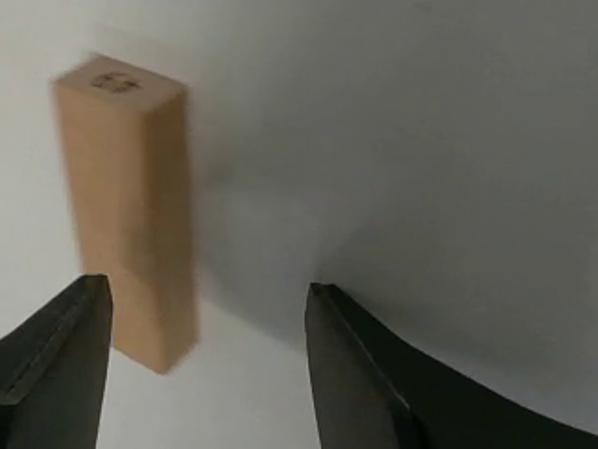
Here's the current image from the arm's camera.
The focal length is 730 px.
Which one is less deep in the scene, the point at [486, 322] or the point at [290, 420]? Answer in a sentence.

In the depth comparison of the point at [486, 322] and the point at [290, 420], the closer one is the point at [486, 322].

How far off is the point at [141, 117] from whoever took this picture? Answer in a sentence.

Relative to the camera, the point at [141, 117] sits at a depth of 13.3cm.

what is distance of the point at [165, 84] to the camera
Answer in a sentence.

Along the camera's viewing axis, the point at [165, 84] is 14.0cm out.

Which is further into the scene, the point at [126, 392] or the point at [536, 217]? Answer in a sentence.

Comparing the point at [126, 392] with the point at [536, 217], the object at greater depth is the point at [126, 392].

The point at [296, 446] — depth? Tell me briefly.

The camera is separated from the point at [296, 446] by 18.6cm.

Distance between the point at [536, 217] and the point at [165, 84] please
Answer in a sentence.

The segment joining the point at [536, 217] and the point at [165, 84] has a length of 7.2cm.

What is the true 3D distance from the point at [141, 117] to the point at [296, 446]? Answer in a sentence.

distance from the point at [141, 117] to the point at [296, 446] is roughly 9.6cm

